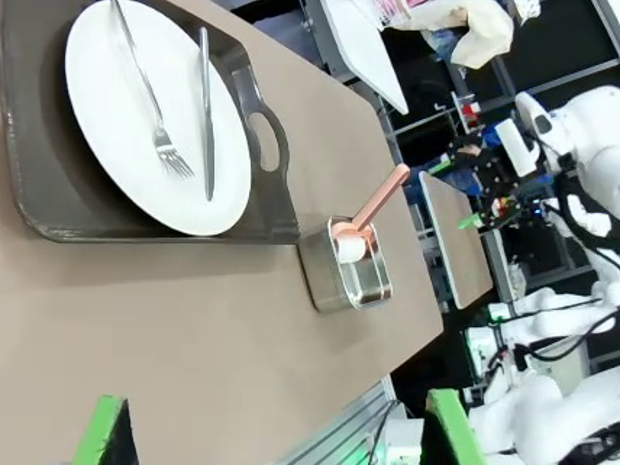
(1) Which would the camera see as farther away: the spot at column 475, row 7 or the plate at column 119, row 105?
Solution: spot at column 475, row 7
